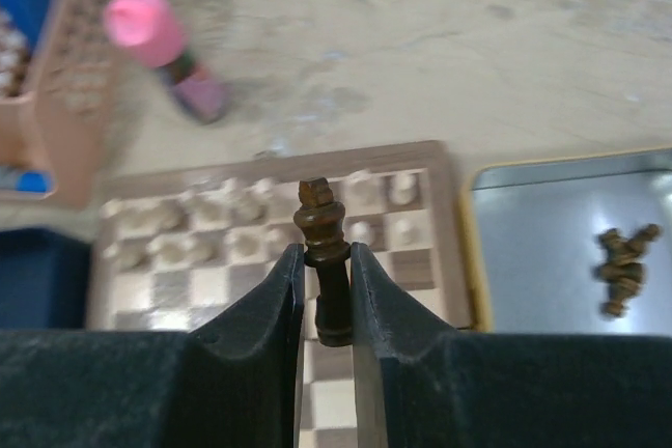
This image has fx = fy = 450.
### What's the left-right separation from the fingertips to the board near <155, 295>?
left: 0.135 m

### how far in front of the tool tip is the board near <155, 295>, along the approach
0.080 m

